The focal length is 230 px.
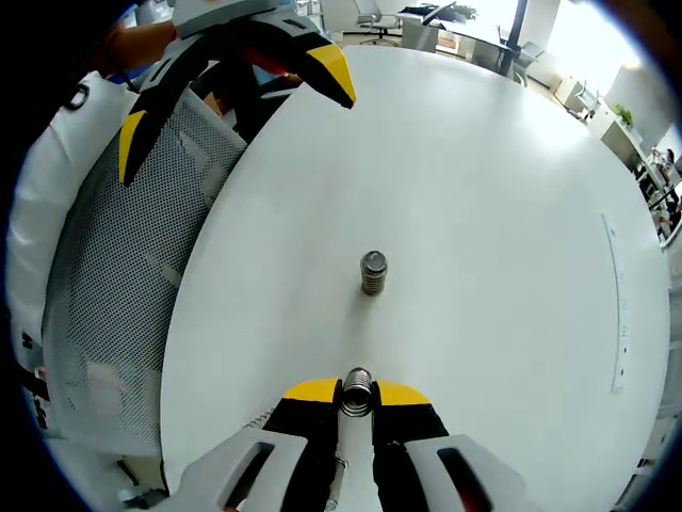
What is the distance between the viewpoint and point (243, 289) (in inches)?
7.24

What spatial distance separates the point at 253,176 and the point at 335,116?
136 millimetres

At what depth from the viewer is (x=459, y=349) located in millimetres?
160

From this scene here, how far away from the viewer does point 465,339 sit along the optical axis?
0.529 ft

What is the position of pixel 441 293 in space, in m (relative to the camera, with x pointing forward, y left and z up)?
(0.174, -0.074, -0.016)

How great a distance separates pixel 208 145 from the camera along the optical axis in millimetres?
203

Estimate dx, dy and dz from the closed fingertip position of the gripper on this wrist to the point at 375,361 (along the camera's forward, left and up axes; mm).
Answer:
(36, -14, -4)

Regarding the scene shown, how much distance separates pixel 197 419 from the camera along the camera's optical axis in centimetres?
14.8

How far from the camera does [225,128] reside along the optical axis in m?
0.214

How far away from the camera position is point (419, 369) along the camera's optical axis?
15.7 cm

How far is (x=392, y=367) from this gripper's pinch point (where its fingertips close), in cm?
4.4

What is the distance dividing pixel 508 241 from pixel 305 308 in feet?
0.663

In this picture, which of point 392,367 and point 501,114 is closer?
point 392,367

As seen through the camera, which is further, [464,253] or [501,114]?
[501,114]

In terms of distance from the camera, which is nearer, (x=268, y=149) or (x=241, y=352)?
(x=241, y=352)

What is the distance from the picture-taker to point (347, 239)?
19.2cm

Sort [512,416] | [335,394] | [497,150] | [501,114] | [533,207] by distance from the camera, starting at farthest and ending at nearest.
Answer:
[501,114], [497,150], [533,207], [512,416], [335,394]

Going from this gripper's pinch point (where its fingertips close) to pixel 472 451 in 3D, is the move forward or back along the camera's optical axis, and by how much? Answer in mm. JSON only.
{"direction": "back", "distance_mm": 81}

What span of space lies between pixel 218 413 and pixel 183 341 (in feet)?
0.255

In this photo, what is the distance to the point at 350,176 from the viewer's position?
0.699 feet

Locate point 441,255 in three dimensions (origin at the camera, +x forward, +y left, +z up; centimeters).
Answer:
(18.3, -7.8, 1.6)

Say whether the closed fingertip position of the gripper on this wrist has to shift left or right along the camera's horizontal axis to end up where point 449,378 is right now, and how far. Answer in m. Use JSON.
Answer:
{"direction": "right", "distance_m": 0.073}

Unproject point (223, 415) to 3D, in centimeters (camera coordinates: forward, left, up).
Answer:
(15.0, 11.5, -12.7)

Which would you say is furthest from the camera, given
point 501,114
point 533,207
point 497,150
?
point 501,114

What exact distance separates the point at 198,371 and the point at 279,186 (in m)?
0.202

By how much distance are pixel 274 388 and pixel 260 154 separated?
25.6 cm

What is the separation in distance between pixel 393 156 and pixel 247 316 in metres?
0.216
